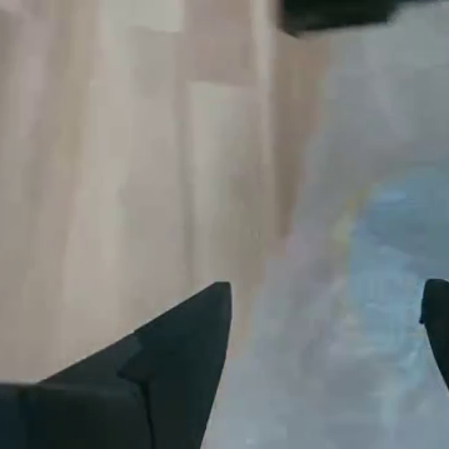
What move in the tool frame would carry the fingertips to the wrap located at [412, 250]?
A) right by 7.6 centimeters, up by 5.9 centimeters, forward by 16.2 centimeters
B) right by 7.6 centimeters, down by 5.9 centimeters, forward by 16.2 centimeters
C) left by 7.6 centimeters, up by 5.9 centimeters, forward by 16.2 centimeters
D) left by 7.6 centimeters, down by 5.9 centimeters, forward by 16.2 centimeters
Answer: B
